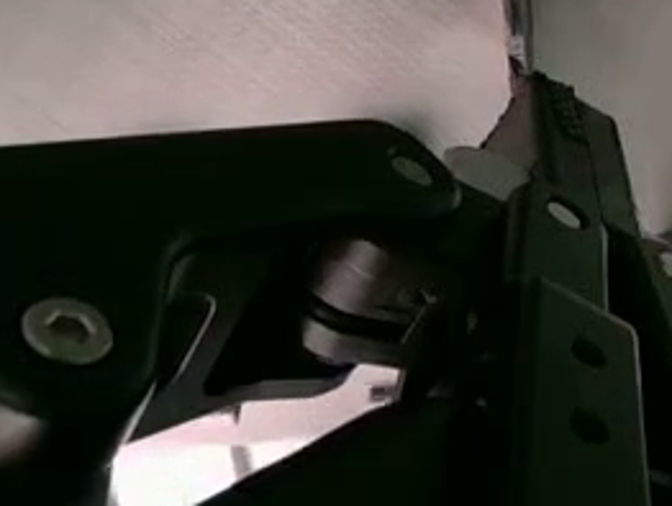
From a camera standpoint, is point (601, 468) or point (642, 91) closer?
point (601, 468)

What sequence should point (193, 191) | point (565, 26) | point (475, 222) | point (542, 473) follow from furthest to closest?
point (565, 26)
point (475, 222)
point (193, 191)
point (542, 473)

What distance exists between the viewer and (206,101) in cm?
20.3

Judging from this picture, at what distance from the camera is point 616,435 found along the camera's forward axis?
0.085 m

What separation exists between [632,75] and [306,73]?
0.063 metres

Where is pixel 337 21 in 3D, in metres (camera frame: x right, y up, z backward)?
(0.001, 0.043, -0.191)

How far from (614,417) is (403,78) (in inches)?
4.70

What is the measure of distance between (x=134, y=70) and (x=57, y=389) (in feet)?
0.438

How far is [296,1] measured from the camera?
0.190 meters

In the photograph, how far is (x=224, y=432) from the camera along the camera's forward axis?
253 mm

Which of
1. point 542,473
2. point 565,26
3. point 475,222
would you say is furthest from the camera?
point 565,26

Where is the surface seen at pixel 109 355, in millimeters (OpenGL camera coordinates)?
(-17, -8, -80)

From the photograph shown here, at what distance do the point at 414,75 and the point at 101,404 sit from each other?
13.0 cm

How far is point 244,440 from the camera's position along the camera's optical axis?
25.4 centimetres

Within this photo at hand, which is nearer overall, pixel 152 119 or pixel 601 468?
pixel 601 468

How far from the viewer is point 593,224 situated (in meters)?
0.122

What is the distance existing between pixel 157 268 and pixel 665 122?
5.31 inches

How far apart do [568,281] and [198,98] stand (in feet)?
0.369

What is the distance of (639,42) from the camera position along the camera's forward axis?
0.612 feet

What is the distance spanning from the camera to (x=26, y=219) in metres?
0.089

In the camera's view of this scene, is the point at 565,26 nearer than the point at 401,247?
No

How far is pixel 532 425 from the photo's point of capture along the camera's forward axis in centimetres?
8.1

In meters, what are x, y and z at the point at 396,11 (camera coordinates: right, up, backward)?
(0.011, 0.045, -0.188)
